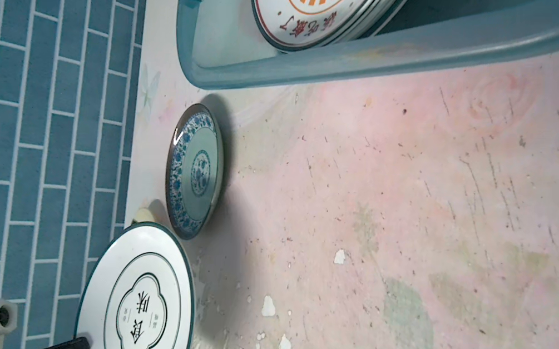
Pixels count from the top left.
1. What's the distance between the spot at pixel (167, 35) and the spot at pixel (76, 158) (cm)? Just the number.
28.9
2. What's the distance from my viewpoint to the spot at pixel (167, 35) (cm)? Just the number.
62.2
3. Estimate the camera's range to the spot at pixel (76, 158). (in cm) Just the number.
73.1
4. Ranking the spot at pixel (33, 324) and the spot at pixel (416, 92) by distance from the camera, which comes out farther?
spot at pixel (33, 324)
5. Tell me by how much the spot at pixel (223, 96) is farther from the camera than the spot at pixel (454, 86). (in cm) Just the number.
23.7
